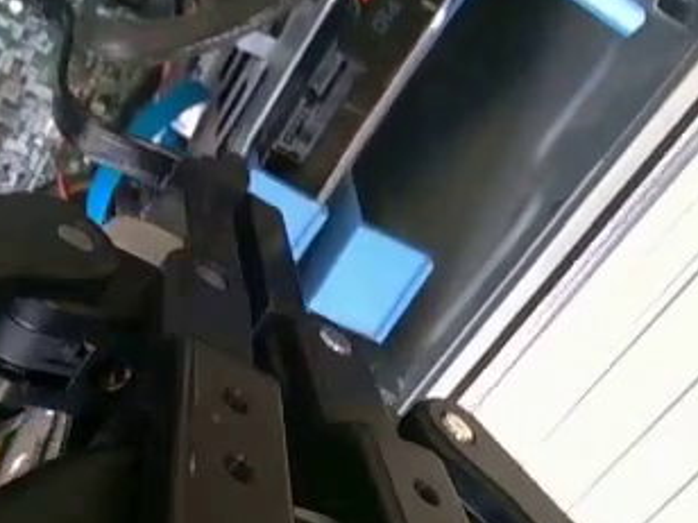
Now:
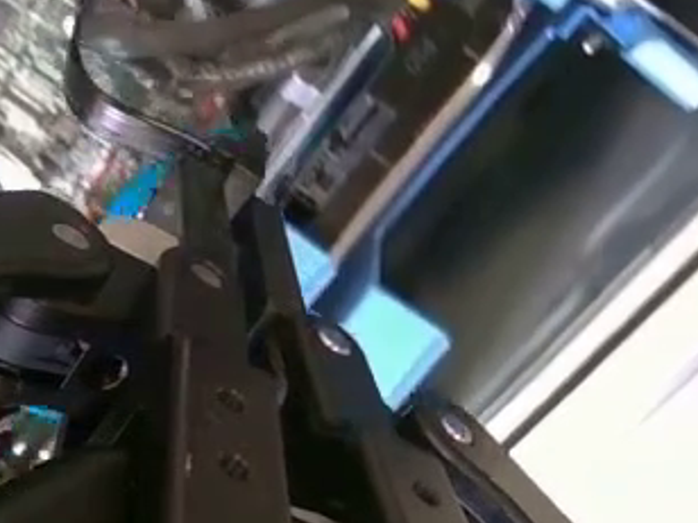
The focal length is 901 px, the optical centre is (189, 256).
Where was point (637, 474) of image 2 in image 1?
[580, 332]
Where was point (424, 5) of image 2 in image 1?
out of view
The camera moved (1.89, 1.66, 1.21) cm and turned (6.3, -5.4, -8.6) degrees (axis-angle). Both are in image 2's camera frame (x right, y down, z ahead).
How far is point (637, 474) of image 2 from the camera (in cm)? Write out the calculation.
Match in image 1: (580, 332)
Lens distortion: small
Without the rotation = (580, 332) rotated by (-6.3, 5.4, 8.6) degrees = (669, 508)
Parallax in y = 508 - 474 = 34 px
Pixels from centre = 508 - 256 = 252 px
Depth = (focal length × move down - pixels from centre × move ahead) / parallax = (901 × 1.66 - 252 × 1.21) / 34 = (1495.66 - 304.92) / 34 = 1190.74 / 34 = 35.0 cm
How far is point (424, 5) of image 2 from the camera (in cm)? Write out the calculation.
Match in image 1: out of view, so can't triangulate
Depth by eye ≈ 17.0 cm
